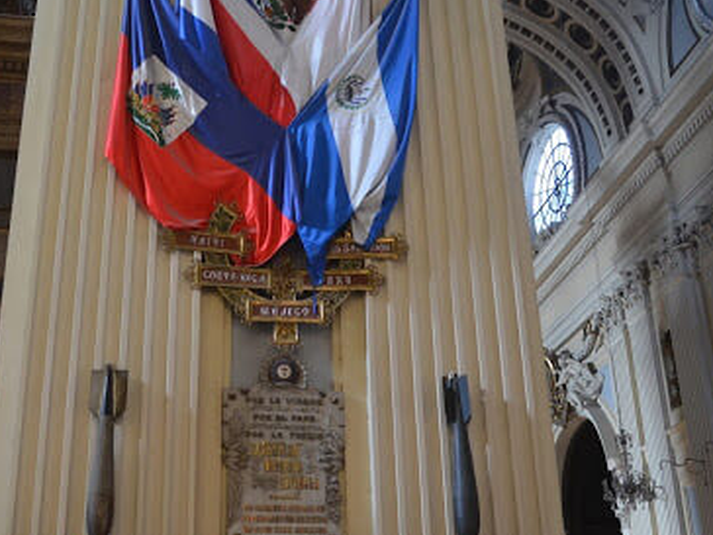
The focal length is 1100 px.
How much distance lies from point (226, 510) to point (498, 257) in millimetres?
2430

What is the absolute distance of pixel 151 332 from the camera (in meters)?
6.59

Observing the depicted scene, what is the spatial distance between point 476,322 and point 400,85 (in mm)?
1736

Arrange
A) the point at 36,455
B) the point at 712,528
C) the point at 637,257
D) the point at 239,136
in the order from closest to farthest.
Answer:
the point at 36,455, the point at 239,136, the point at 712,528, the point at 637,257

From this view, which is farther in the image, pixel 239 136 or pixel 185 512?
pixel 239 136

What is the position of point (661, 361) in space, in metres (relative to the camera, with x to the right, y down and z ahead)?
(4.08, 1.27, 14.95)

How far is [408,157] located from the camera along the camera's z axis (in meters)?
7.60

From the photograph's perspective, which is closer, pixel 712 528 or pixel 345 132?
pixel 345 132

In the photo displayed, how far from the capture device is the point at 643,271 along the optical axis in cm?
1565

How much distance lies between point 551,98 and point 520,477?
13.4 m

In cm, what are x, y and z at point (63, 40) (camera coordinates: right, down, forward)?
(-196, -152, 732)

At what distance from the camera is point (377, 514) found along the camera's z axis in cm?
640

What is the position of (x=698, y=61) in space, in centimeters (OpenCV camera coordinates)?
(427, -257, 1409)

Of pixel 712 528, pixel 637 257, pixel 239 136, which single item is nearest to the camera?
pixel 239 136

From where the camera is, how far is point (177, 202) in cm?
694

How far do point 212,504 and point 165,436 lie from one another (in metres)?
0.49

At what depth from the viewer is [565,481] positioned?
19063 millimetres

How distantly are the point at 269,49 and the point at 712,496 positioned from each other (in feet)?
28.2

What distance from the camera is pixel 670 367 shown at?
14735 mm

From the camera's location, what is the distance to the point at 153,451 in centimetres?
623

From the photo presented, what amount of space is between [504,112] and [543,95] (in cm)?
1200

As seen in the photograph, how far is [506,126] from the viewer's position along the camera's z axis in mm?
7770
